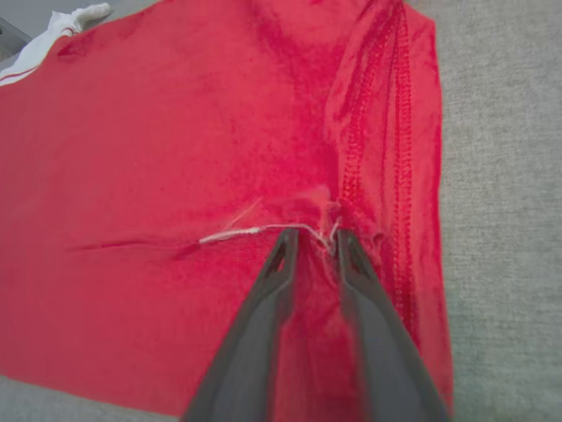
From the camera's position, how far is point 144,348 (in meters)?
0.126

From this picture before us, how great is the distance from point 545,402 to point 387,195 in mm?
79

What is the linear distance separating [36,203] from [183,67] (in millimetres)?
125

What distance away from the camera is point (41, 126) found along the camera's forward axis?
0.222 meters

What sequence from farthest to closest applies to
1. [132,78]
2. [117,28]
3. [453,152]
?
[117,28] > [132,78] > [453,152]

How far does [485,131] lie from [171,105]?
159 millimetres

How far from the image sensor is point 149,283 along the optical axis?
0.438 feet

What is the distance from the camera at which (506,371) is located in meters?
0.081

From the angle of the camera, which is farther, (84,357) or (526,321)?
(84,357)

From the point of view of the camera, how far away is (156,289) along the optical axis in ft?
0.430

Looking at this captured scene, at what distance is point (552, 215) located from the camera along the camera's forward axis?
0.085 meters

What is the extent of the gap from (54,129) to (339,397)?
24.8cm

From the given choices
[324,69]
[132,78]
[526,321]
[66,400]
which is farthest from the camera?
[132,78]

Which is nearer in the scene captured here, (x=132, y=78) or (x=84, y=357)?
(x=84, y=357)

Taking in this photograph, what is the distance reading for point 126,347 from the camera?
0.425 ft

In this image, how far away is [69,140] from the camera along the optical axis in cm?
20.0

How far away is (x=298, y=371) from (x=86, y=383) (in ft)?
0.343

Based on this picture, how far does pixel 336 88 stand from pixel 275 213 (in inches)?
2.30

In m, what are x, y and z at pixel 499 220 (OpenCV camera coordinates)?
(0.075, 0.003, 0.091)

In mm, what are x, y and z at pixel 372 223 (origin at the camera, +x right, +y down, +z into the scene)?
(32, 4, 99)

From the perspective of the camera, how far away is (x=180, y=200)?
0.142 meters

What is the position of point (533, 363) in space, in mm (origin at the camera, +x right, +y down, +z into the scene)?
(76, 46, 78)

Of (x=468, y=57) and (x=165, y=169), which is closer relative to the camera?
(x=468, y=57)
